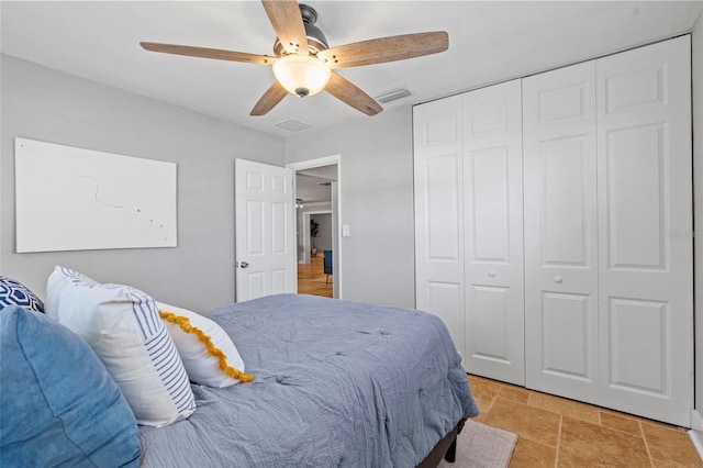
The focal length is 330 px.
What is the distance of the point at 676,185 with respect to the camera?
2.12 metres

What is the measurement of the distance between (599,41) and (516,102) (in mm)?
613

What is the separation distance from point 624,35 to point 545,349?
2.24 meters

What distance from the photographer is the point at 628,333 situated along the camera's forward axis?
228 centimetres

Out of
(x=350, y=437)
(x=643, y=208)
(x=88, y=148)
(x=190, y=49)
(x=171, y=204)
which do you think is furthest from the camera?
(x=171, y=204)

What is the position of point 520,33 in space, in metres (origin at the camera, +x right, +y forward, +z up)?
(1.07, 2.10, 1.27)

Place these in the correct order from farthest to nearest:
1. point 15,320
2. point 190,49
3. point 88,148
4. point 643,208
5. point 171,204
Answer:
point 171,204, point 88,148, point 643,208, point 190,49, point 15,320

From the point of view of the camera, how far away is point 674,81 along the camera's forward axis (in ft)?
6.95

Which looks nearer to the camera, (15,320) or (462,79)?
(15,320)

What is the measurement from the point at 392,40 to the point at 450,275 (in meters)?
2.09

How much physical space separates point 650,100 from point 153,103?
3887 mm

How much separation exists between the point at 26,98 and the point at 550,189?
154 inches

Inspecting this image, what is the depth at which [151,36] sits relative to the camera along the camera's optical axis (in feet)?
6.86

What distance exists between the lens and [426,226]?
10.3 feet

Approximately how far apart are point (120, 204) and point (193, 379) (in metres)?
2.33

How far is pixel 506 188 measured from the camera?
8.96ft

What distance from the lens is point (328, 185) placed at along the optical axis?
8344 millimetres

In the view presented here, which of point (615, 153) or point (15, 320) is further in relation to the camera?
point (615, 153)

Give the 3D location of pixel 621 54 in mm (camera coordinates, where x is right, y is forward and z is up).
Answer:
(1856, 2275, 1236)

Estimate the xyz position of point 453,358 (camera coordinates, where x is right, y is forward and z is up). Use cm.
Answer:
(54, 177, -67)

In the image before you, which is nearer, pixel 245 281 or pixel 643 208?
pixel 643 208

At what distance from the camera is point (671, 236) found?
213 cm

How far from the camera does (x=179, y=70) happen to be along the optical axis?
2525 millimetres
